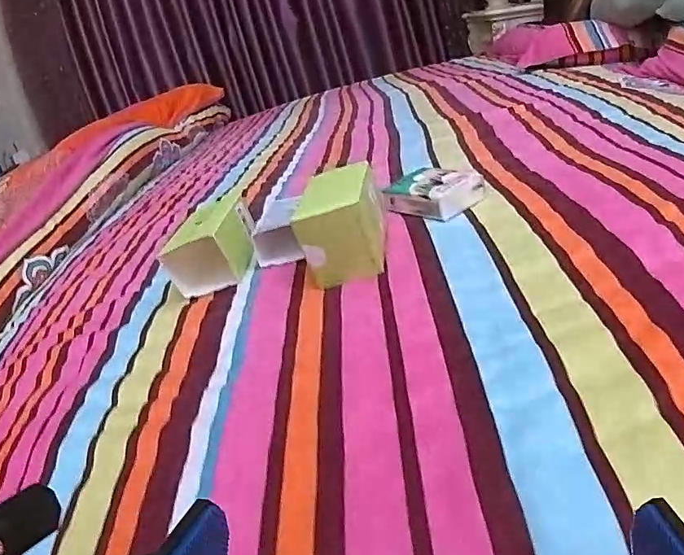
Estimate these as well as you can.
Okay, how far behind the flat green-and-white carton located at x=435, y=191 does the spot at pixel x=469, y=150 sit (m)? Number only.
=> 0.149
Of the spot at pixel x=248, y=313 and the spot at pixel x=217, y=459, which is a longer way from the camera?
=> spot at pixel x=248, y=313
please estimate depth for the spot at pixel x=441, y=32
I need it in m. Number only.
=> 2.587
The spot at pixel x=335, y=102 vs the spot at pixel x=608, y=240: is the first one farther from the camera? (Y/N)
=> Y
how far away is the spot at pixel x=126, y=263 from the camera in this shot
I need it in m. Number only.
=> 0.569
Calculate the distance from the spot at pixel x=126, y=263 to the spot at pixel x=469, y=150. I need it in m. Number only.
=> 0.416
